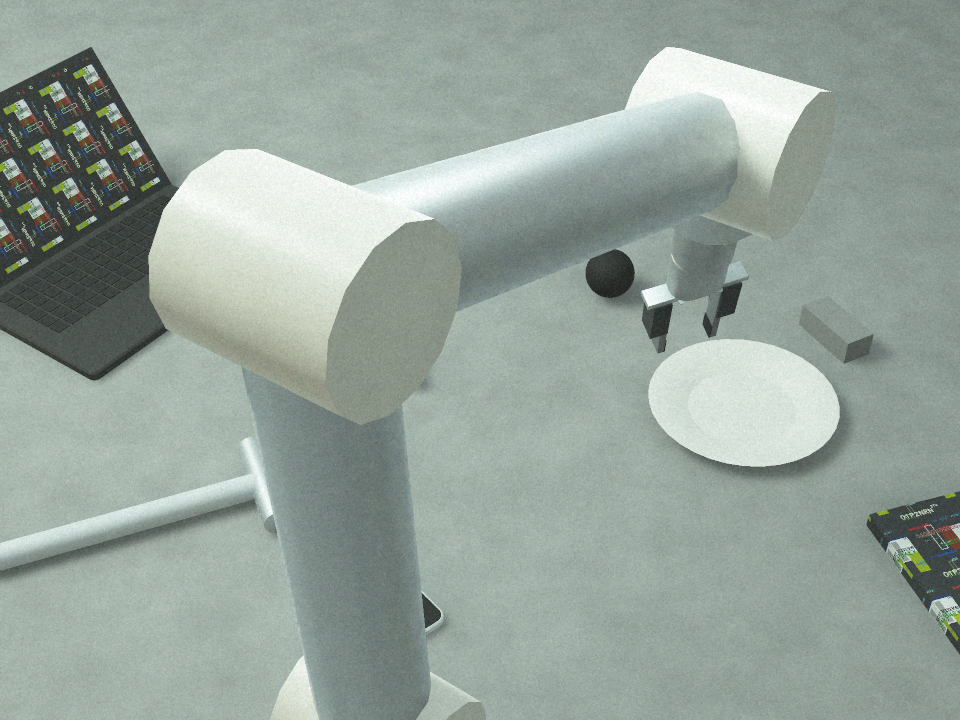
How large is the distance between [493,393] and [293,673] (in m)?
0.525

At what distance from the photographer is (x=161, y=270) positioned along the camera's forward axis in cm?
61.5

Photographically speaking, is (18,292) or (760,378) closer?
(760,378)

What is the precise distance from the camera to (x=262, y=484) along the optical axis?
1.225 metres

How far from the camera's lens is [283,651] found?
1108mm

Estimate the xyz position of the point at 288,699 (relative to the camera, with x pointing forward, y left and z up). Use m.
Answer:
(0.882, 0.133, -0.235)

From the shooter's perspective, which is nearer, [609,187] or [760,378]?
[609,187]

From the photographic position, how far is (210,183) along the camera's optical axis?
61.3cm

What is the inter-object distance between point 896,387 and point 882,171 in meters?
0.434

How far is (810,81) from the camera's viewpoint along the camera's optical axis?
6.115ft

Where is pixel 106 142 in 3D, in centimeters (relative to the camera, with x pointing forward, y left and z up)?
(160.2, 47.0, 27.4)

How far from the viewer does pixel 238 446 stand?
1275 mm

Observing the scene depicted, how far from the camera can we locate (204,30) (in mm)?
2022

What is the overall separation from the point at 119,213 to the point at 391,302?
1.101 m

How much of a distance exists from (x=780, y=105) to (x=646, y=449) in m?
0.532

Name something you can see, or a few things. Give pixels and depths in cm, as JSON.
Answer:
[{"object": "ball", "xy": [610, 274], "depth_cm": 144.1}, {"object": "hammer", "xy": [148, 514], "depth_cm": 120.2}]

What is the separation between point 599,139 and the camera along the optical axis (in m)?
0.749
